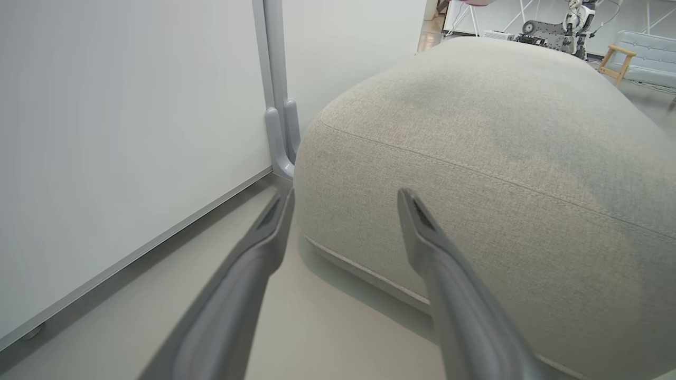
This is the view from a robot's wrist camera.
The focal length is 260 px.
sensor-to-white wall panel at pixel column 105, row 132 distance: 37.4 cm
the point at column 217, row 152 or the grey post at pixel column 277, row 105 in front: The point at column 217, row 152
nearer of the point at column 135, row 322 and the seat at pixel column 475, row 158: The seat at pixel column 475, row 158
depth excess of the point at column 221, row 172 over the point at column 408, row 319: 11.3 cm
